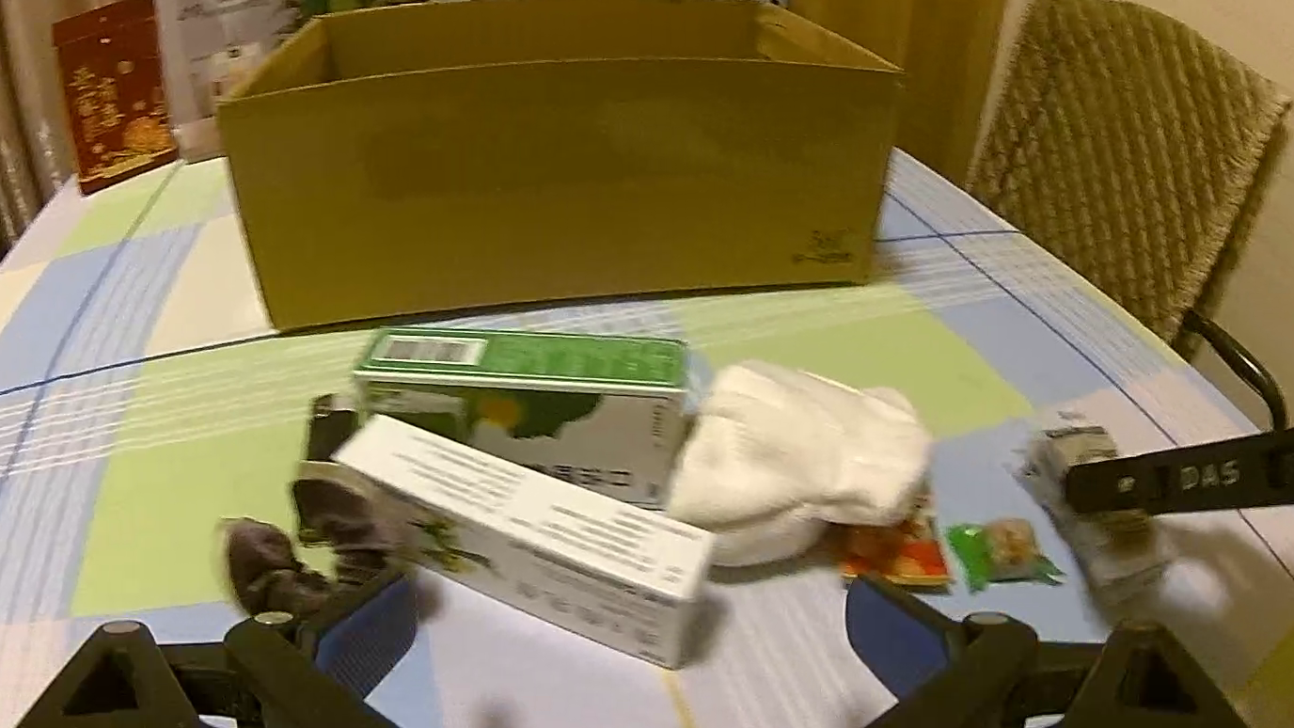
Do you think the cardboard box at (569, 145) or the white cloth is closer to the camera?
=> The white cloth
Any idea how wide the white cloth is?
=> 77 millimetres
